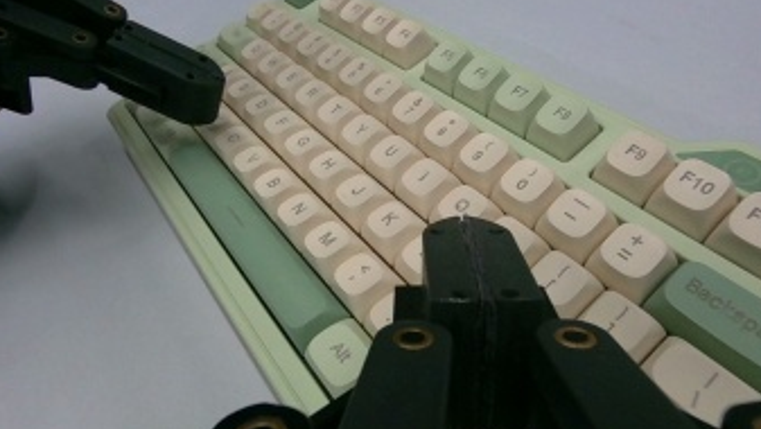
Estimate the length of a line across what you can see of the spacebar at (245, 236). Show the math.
Physical span ~ 1.7 cm
Edges: (228, 249), (268, 220)
Span in the image = sqrt((268 - 228)**2 + (249 - 220)**2) = 49 px
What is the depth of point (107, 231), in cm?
22.6
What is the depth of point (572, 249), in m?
0.138
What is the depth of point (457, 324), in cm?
7.6
